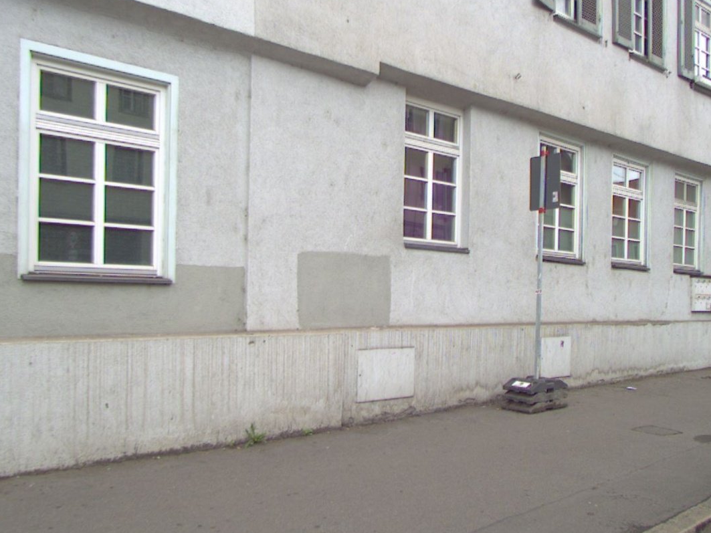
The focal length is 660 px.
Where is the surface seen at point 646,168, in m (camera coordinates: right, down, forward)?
(4.81, -1.55, 11.10)

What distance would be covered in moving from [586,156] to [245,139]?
227 inches

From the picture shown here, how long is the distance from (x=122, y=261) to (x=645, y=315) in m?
8.56

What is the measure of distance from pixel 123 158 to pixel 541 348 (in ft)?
16.7

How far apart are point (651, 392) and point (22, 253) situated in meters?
7.97

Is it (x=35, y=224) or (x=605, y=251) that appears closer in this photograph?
(x=35, y=224)

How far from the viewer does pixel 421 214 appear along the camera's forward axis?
803 cm

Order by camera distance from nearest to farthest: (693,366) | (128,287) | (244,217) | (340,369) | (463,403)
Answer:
(128,287) < (244,217) < (340,369) < (463,403) < (693,366)

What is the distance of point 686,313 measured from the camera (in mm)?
11660

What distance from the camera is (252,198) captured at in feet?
20.0

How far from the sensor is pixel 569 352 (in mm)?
9180

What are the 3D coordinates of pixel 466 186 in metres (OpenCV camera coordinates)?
(1.35, -0.92, 8.10)

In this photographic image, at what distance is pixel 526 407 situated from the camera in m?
7.57

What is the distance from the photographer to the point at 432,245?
24.7ft

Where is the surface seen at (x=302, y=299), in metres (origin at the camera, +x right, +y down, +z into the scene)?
(-0.51, 0.31, 6.42)

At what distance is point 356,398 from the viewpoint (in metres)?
6.70

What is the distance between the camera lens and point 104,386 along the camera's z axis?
502cm

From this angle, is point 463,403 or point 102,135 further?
point 463,403

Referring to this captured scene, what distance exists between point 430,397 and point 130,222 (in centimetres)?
372

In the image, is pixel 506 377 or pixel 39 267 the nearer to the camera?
pixel 39 267

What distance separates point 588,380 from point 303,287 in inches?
203

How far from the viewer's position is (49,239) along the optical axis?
509 centimetres

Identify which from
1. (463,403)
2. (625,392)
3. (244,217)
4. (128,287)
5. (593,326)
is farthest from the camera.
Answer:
(593,326)
